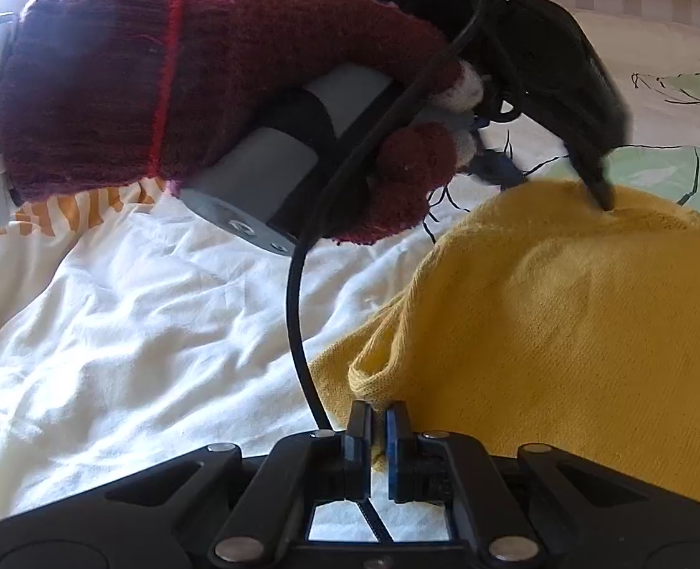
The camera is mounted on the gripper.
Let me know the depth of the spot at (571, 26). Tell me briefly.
Roughly 142 millimetres.
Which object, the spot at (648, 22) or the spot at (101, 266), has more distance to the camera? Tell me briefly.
That would be the spot at (648, 22).
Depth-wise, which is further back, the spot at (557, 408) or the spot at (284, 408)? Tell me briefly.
That would be the spot at (284, 408).
